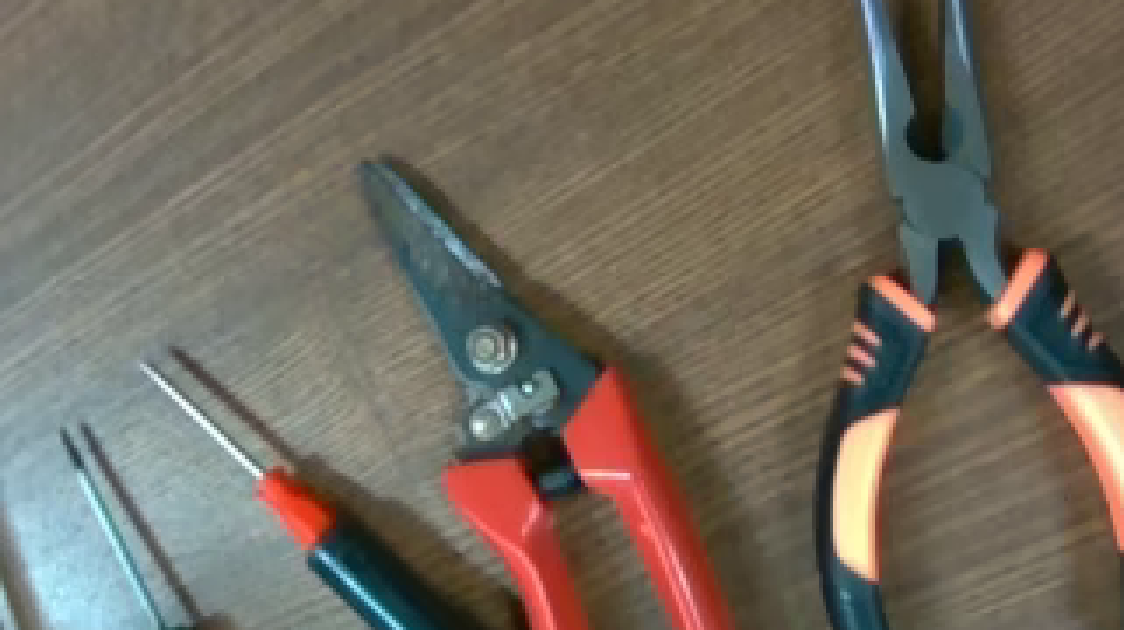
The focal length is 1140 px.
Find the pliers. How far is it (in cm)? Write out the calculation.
Location: (554, 439)
Edges: (463, 513), (650, 434)
Span in the image = sqrt((650 - 463)^2 + (513 - 434)^2) = 203 px
True span: about 4.9 cm
Distance = focal length * true span / span in the image = 1140 * 4.9 / 203 = 27.5 cm
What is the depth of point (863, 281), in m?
0.257
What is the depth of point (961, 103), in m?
0.240
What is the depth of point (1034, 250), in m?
0.234
